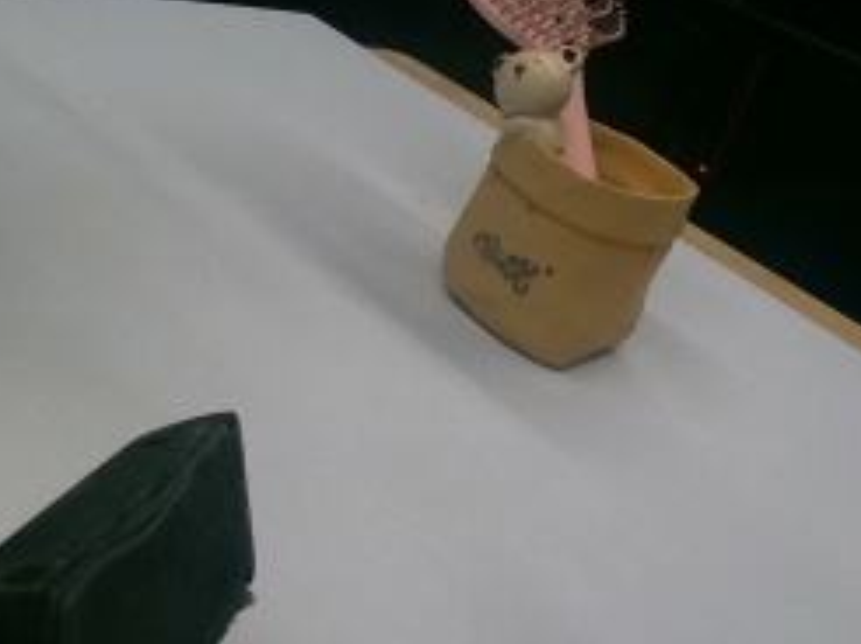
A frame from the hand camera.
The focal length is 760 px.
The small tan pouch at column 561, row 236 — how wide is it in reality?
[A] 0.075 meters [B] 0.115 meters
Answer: [A] 0.075 meters
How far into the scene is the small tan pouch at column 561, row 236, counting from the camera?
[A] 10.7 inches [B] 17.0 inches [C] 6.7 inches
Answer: [A] 10.7 inches
